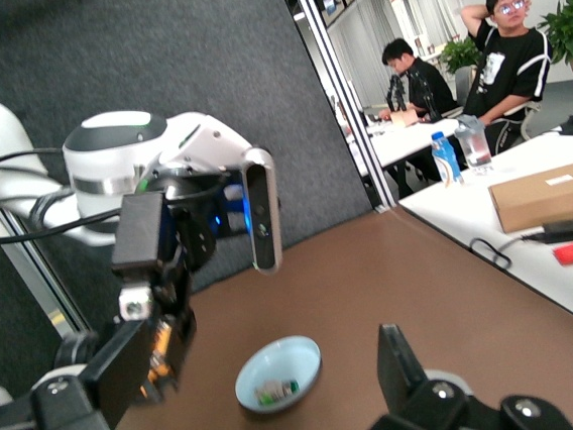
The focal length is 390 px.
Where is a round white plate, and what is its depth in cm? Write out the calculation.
Position in the image: (292, 358)
Edges: (241, 403), (317, 346)
Apparent size = sqrt((317 - 241)^2 + (403 - 346)^2) = 95 px
True size: about 18.2 cm
Depth = focal length * true size / apparent size = 390 * 18.2 / 95 = 74.7 cm
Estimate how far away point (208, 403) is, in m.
0.805
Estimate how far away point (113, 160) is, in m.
0.399
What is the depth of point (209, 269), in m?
1.438
